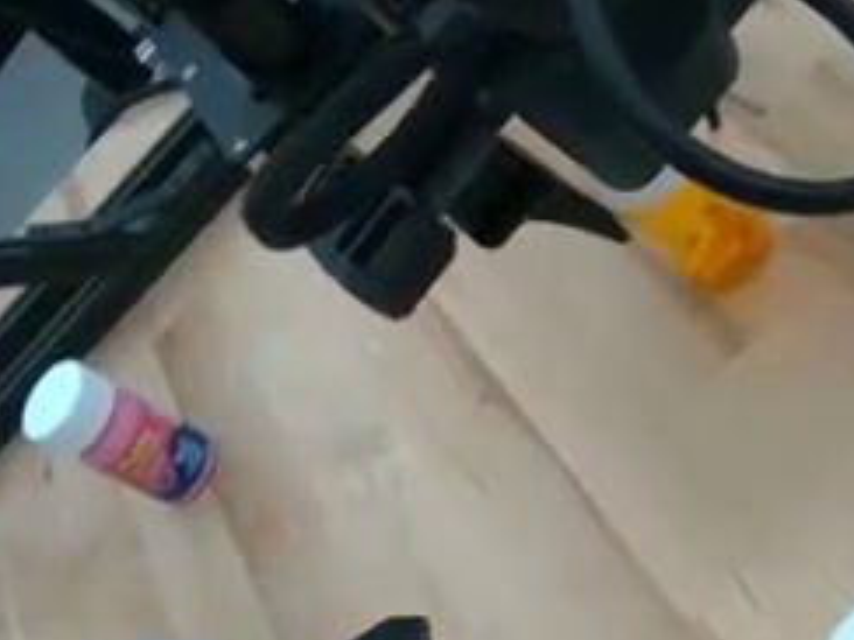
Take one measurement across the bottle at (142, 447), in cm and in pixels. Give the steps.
Physical size ~ 8.4 cm
Edge pixels: (32, 392), (207, 479)
Apparent size = sqrt((207 - 32)**2 + (479 - 392)**2) = 195 px
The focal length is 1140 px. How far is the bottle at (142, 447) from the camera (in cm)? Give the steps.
Depth = focal length * physical size / apparent size = 1140 * 8.4 / 195 = 49.1 cm
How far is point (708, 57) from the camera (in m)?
0.26
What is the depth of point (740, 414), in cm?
38.6
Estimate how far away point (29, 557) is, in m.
0.59
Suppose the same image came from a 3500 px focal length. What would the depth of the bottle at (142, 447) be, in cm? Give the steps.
Depth = focal length * physical size / apparent size = 3500 * 8.4 / 195 = 150.8 cm
